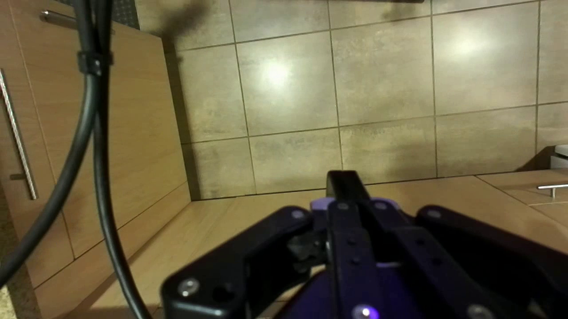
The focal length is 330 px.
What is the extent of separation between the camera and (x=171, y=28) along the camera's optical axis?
119.8 cm

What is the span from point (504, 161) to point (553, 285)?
1334 mm

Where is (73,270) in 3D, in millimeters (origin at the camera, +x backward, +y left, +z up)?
(-613, 399, -208)

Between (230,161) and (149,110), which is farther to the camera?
(230,161)

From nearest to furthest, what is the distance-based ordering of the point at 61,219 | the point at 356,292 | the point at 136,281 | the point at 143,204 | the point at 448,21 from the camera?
the point at 356,292
the point at 61,219
the point at 136,281
the point at 143,204
the point at 448,21

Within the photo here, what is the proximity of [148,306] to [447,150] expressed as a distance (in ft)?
4.257

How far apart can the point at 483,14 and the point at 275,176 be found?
92.1 centimetres

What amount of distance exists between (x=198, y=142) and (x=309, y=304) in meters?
1.241

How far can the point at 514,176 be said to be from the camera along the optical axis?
1065 millimetres

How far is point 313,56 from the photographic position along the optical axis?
118.0cm

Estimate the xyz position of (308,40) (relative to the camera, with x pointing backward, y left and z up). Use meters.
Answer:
(-1.169, -0.079, 0.432)

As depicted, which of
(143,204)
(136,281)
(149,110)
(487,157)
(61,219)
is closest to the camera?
(61,219)

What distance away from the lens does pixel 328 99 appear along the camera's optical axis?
3.953 ft

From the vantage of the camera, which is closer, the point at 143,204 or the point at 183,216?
the point at 143,204

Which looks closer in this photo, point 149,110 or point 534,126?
point 149,110

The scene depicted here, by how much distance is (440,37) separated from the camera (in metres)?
1.135

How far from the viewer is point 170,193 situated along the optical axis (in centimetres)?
103.5

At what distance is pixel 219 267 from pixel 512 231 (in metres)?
0.815

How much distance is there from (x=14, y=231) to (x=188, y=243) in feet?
1.287

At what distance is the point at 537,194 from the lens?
0.892 m

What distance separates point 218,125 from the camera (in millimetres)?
1252

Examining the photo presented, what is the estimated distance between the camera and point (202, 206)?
113.0cm

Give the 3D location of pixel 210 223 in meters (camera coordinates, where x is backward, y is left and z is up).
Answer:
(-0.954, 0.222, -0.188)
